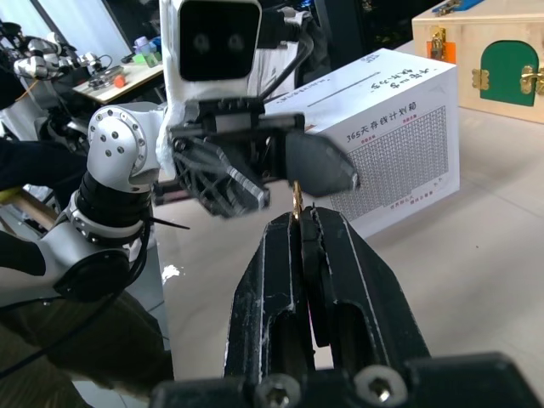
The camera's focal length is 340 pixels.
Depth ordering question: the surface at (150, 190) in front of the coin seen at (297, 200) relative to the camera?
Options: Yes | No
No
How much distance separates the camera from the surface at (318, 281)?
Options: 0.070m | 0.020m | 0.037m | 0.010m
0.070m
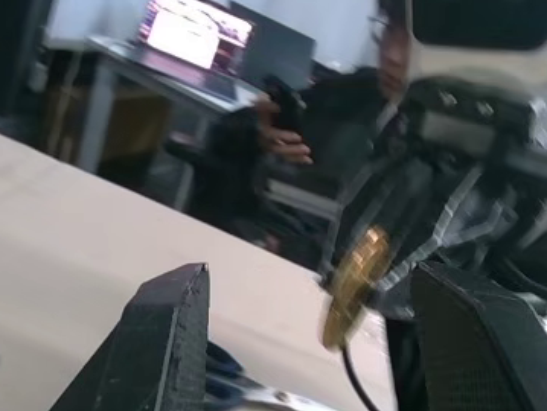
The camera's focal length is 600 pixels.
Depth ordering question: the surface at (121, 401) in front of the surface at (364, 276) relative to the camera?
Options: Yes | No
Yes
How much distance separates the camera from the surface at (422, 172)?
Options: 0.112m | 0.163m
0.163m
